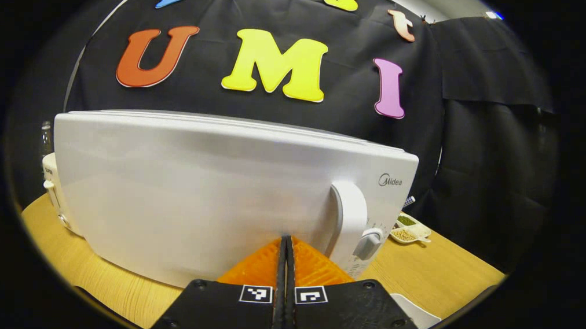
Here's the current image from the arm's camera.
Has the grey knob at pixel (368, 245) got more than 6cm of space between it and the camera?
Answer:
yep
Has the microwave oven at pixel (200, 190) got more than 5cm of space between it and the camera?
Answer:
yep
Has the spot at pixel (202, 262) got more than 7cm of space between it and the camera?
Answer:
yep
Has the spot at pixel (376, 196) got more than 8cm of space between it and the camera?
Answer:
yep
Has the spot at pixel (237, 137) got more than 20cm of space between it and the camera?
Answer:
nope
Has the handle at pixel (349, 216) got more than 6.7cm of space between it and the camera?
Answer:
yep
